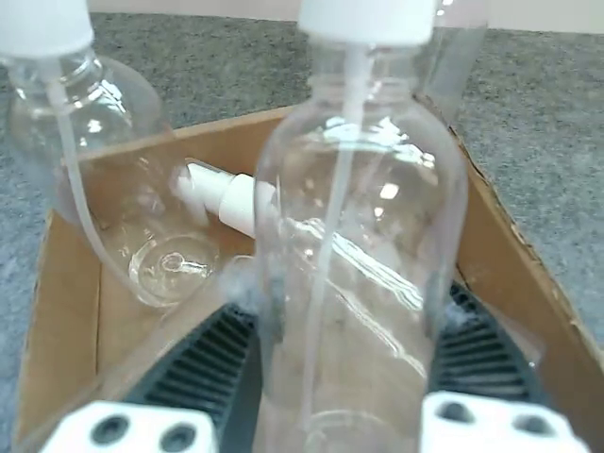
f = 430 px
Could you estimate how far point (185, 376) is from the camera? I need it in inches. 3.5
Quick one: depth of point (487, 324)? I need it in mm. 94
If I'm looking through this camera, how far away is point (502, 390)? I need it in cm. 8.0
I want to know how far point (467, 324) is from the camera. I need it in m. 0.097
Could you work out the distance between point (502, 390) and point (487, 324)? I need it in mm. 17
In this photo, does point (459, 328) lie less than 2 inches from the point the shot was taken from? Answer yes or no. No.
